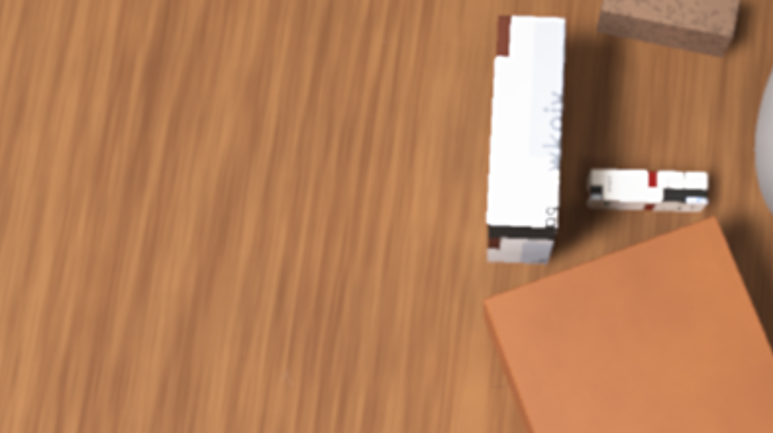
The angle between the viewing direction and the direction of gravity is 16°.
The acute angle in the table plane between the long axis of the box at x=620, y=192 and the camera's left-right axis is 3°.
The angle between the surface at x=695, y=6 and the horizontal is 0°.
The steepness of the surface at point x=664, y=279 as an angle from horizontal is 0°.
